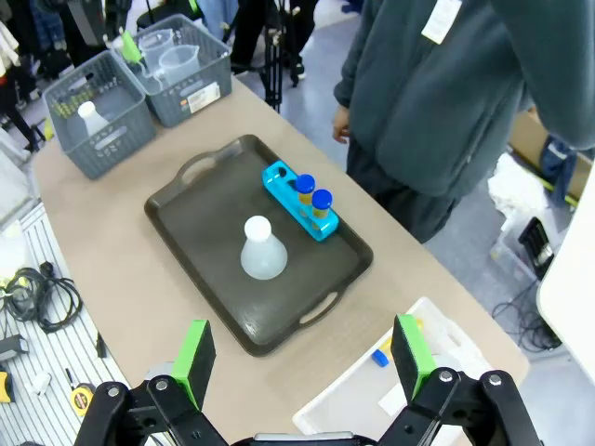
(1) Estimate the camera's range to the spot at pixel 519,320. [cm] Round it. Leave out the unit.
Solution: 144
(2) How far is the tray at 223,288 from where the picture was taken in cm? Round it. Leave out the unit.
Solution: 59
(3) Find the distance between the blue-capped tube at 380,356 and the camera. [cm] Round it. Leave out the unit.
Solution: 54
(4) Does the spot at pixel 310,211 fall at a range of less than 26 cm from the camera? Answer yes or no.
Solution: no
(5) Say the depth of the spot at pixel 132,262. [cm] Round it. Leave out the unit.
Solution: 62
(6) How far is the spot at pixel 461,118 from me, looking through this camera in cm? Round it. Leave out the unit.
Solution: 51
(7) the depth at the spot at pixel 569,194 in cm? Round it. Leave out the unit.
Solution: 172
